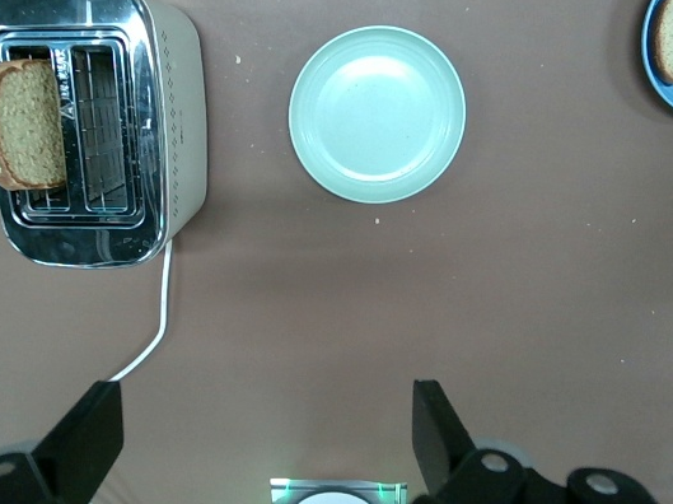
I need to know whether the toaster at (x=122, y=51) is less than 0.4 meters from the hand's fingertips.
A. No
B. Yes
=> B
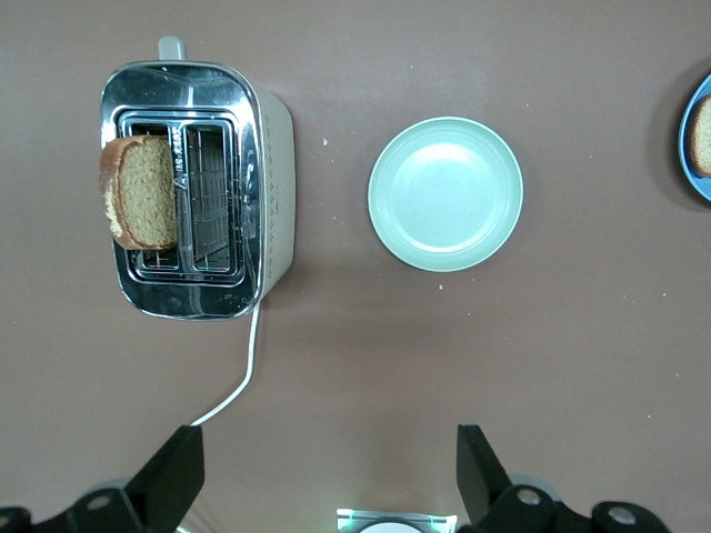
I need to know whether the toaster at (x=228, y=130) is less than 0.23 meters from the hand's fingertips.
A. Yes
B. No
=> B
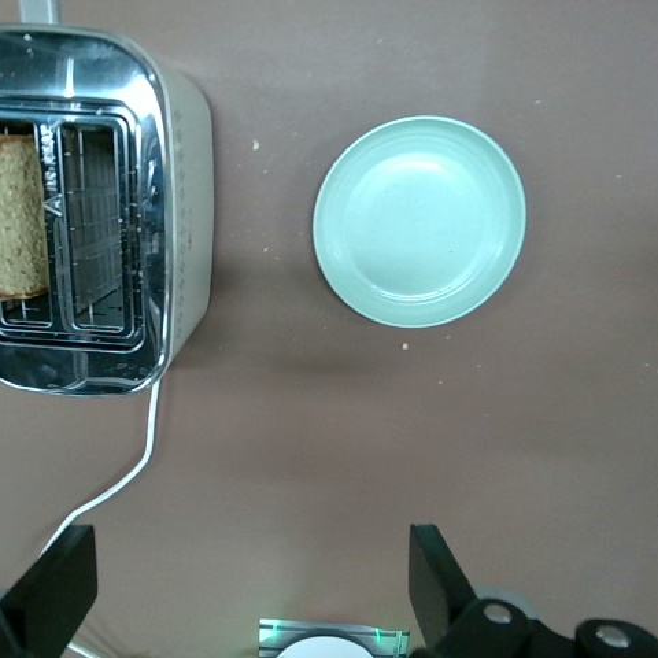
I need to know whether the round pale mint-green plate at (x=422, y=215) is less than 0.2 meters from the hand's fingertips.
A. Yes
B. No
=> B
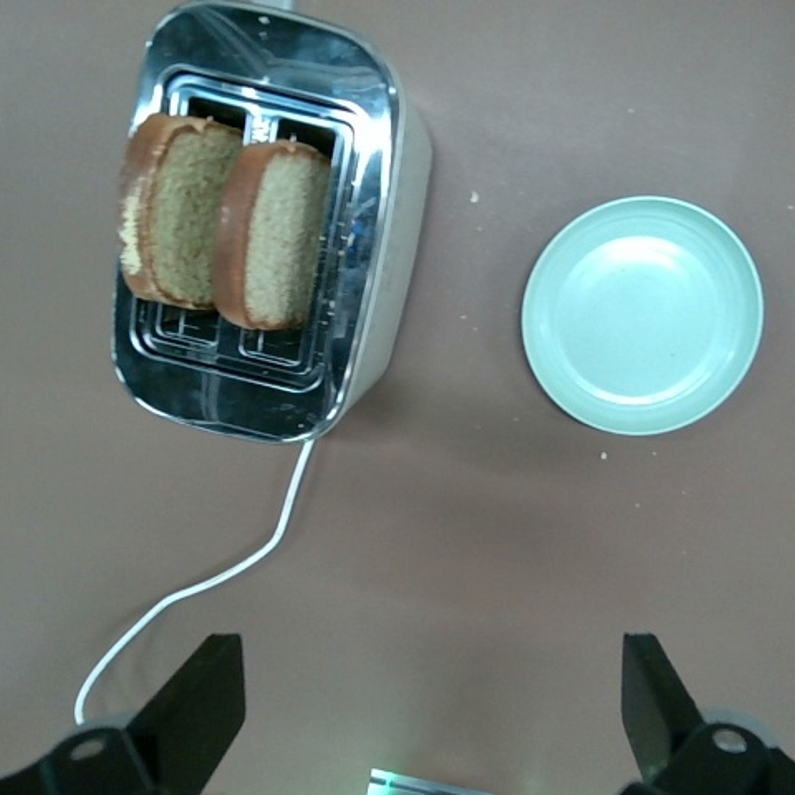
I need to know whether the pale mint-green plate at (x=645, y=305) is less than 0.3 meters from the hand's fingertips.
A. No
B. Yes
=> A
